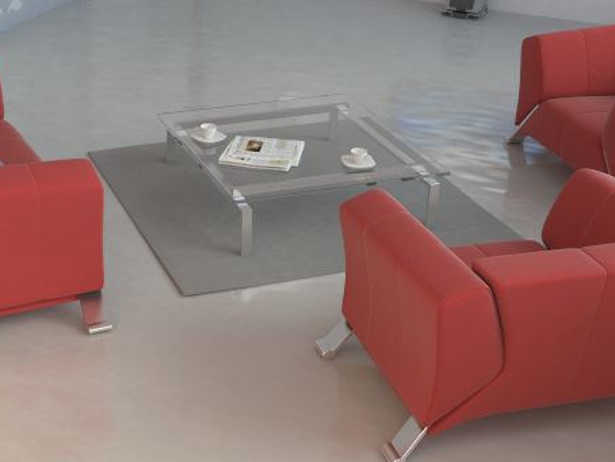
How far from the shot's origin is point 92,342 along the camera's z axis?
4.75 m

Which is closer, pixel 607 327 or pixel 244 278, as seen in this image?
pixel 607 327

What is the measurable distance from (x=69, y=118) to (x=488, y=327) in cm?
377

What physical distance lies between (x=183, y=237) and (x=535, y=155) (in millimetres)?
2211

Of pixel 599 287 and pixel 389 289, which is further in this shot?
pixel 389 289

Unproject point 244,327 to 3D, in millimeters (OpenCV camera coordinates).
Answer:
(-260, 394, 4922)

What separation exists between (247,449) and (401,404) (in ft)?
2.11

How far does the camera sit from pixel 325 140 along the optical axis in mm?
6029

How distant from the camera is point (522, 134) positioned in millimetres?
6714

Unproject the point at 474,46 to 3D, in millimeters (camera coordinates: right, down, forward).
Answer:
(1166, -1293, 8535)

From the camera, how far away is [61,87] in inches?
293

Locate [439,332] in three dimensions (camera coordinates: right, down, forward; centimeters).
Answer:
(41, 32, 385)

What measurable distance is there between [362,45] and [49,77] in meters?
2.24

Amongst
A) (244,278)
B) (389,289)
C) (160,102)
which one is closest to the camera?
(389,289)

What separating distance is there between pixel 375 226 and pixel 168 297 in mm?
1204

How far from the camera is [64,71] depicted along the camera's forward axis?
7.73m

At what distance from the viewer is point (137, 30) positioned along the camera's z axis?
8612mm

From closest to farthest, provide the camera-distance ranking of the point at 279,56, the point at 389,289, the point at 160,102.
1. the point at 389,289
2. the point at 160,102
3. the point at 279,56

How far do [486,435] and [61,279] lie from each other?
5.75ft

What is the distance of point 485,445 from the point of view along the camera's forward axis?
4286 millimetres

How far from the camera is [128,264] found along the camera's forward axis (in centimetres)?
536

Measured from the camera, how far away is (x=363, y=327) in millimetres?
4575
